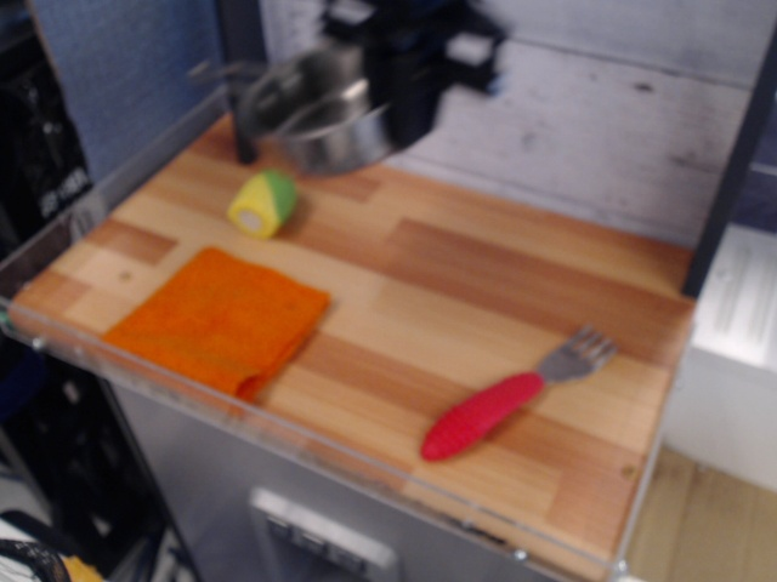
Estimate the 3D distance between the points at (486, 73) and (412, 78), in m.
0.034
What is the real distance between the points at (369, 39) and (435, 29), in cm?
3.7
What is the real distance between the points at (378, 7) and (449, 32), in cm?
3.6
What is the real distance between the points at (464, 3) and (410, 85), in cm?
4.1
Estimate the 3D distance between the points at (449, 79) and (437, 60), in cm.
1.0
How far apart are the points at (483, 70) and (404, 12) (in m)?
0.041
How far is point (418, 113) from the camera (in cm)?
34.0
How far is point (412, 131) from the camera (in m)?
0.349
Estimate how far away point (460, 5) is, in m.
0.319
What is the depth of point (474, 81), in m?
0.317
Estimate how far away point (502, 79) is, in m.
0.318
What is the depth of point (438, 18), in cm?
31.1
